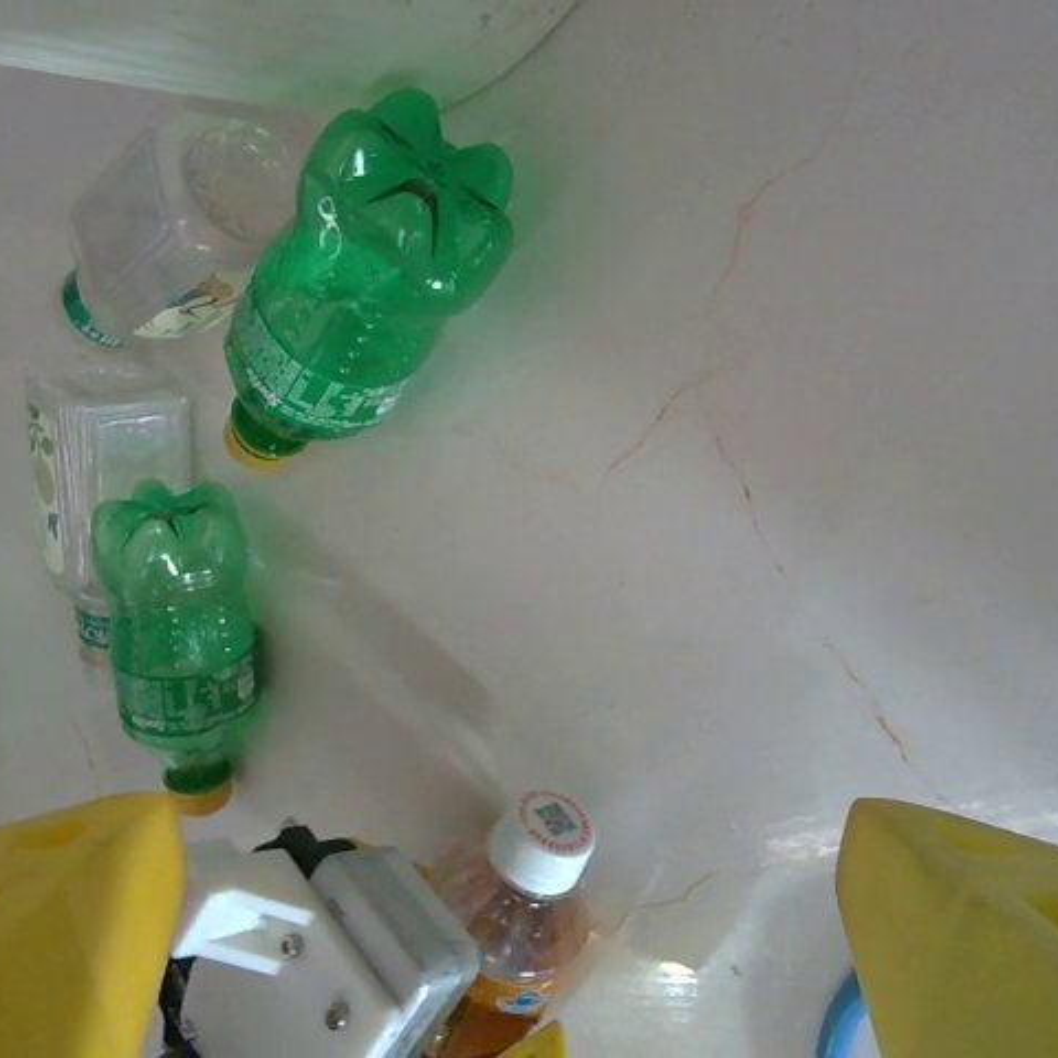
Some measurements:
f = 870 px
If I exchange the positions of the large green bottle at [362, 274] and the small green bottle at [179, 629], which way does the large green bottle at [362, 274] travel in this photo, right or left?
Left
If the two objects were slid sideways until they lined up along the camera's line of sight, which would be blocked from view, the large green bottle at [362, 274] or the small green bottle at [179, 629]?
The small green bottle
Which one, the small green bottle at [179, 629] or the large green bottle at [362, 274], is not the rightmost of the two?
The small green bottle
